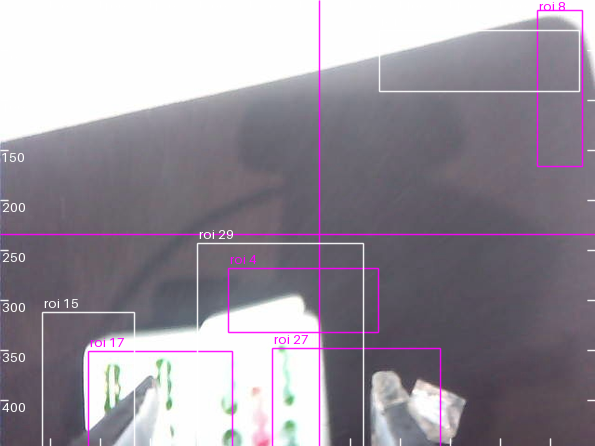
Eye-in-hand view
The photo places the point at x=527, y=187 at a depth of 16.9 cm.
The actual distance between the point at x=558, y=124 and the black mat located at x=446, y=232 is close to 6.5 cm.
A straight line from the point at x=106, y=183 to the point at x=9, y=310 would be 5.5 cm long.
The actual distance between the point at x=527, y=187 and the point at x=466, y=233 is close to 3.2 cm.
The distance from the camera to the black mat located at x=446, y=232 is 16.5 cm.
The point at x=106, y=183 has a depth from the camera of 15.4 cm.
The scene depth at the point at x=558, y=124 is 17.1 cm.
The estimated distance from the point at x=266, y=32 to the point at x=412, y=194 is 8.5 cm.
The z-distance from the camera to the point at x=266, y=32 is 16.4 cm.
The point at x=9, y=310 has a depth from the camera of 14.8 cm.
